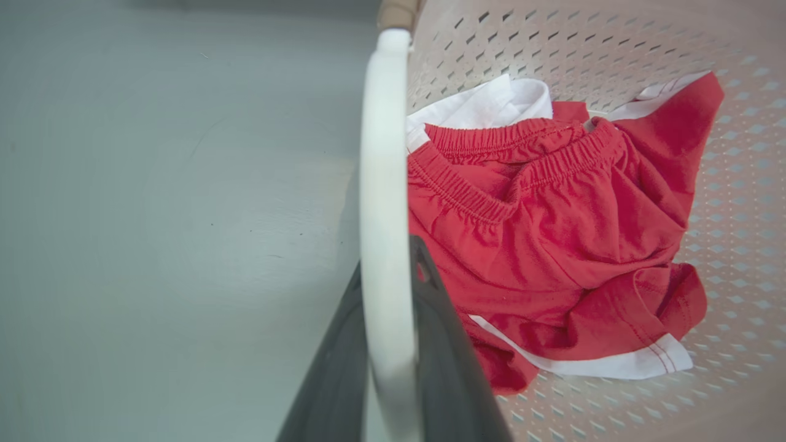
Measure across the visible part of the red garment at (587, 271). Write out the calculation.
Actual span ≈ 18.9 cm
Edges: (556, 105), (607, 376)
Span in the image = √((607 − 556)² + (376 − 105)²) = 276 px
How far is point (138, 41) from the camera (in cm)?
20.7
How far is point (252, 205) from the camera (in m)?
0.224
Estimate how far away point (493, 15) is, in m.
0.145
